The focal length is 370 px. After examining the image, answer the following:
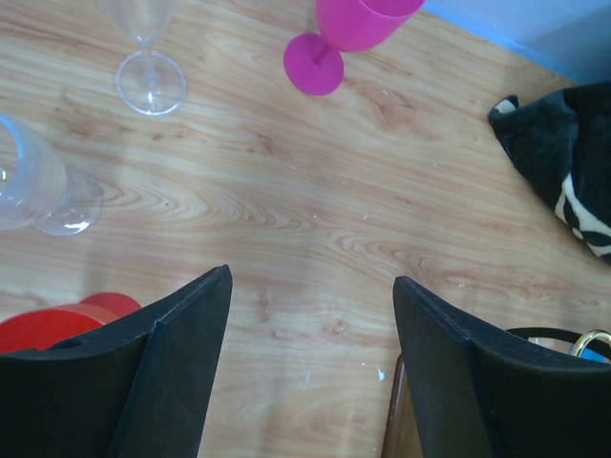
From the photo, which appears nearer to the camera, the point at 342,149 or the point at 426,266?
the point at 342,149

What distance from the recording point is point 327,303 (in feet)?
1.42

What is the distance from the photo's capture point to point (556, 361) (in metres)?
0.07

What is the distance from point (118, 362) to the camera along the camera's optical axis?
6.6 cm

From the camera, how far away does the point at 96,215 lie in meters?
0.36

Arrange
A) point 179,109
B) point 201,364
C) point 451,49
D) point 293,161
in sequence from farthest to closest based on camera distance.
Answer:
point 451,49 > point 293,161 > point 179,109 > point 201,364

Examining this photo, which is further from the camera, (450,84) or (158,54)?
(450,84)

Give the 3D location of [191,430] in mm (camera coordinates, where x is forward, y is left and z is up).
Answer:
(107, 35, -57)

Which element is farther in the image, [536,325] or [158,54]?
[536,325]

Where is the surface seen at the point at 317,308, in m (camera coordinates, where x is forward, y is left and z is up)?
(0.427, -0.007, -0.087)

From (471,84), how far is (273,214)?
1.112 ft

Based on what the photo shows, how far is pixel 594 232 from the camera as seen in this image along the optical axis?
0.47 meters

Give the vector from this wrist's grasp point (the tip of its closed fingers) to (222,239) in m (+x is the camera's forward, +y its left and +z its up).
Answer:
(0.248, 0.093, 0.010)

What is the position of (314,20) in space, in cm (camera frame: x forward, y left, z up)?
(44.4, -0.4, 25.4)

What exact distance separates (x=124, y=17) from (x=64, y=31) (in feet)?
0.55

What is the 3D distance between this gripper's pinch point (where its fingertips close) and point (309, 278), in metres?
0.28

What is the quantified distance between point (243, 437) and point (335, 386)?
11.3 centimetres

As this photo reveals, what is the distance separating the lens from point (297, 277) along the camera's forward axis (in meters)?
0.42

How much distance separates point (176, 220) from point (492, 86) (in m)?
0.47

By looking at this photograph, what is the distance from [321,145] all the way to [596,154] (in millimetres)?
328

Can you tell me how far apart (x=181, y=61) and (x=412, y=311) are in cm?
38.2

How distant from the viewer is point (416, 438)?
0.44 m

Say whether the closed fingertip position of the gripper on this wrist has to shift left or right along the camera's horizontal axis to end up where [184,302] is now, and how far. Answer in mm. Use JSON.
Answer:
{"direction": "left", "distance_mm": 35}

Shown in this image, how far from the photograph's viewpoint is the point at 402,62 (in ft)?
1.58

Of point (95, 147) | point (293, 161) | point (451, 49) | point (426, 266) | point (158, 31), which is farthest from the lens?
point (451, 49)

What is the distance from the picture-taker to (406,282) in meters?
0.13

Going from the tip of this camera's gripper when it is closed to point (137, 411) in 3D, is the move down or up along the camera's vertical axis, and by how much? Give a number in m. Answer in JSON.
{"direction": "down", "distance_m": 0.017}
